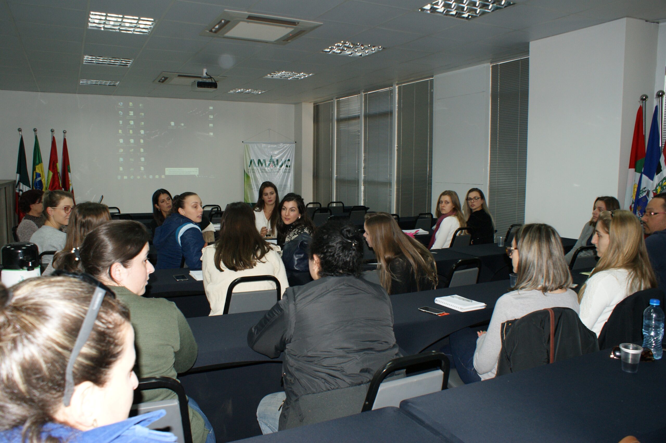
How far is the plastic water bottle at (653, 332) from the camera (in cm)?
190.4
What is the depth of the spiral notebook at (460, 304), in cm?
262.3
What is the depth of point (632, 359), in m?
1.667
